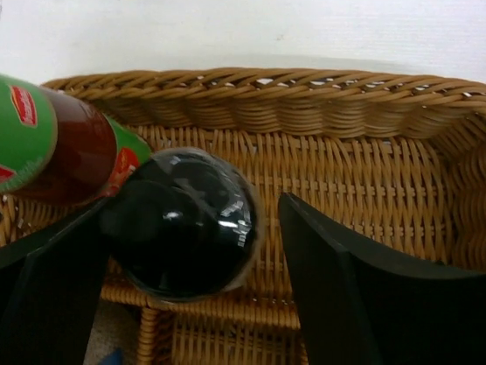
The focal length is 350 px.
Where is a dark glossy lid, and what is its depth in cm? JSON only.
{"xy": [180, 221], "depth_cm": 9.6}
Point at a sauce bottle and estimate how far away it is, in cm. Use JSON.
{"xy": [23, 142], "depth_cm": 11.1}
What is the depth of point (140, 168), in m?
0.133
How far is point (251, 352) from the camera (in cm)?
21.7
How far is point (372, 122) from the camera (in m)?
0.207
